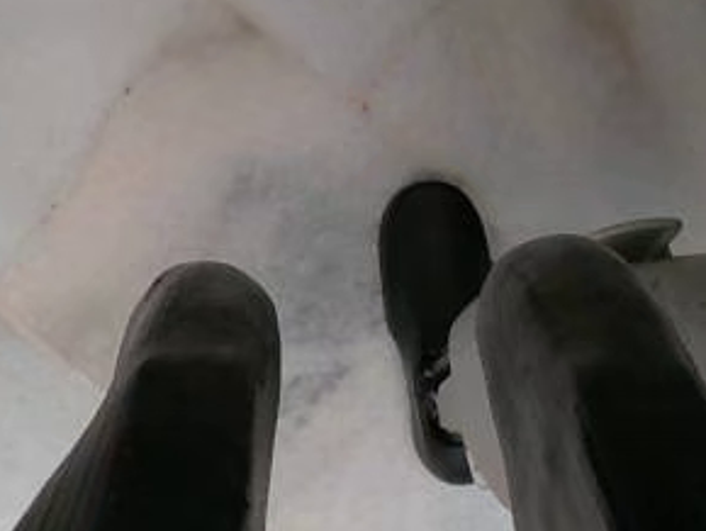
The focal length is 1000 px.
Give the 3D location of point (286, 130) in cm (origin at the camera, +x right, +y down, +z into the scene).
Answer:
(-4.5, -8.9, 65.2)

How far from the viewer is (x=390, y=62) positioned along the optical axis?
651mm

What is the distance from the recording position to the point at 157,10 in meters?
0.643

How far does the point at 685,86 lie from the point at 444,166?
0.546ft

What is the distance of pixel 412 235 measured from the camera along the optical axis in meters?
0.642

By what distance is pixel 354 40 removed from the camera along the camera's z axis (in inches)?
25.56

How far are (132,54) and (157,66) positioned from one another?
1.8 centimetres

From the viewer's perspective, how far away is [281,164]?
2.147 ft

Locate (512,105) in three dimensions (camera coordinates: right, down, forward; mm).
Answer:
(104, -105, 656)

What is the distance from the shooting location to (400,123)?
0.655m

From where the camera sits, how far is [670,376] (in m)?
0.077

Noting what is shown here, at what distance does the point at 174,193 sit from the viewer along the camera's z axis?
653 millimetres

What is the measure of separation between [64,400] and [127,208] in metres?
0.137

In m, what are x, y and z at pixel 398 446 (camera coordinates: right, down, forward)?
(0.030, 0.122, 0.675)

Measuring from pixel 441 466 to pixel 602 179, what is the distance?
0.713 feet

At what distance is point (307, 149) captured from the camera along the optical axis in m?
0.654

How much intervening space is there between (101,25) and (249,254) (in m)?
0.178

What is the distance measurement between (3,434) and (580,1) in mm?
481
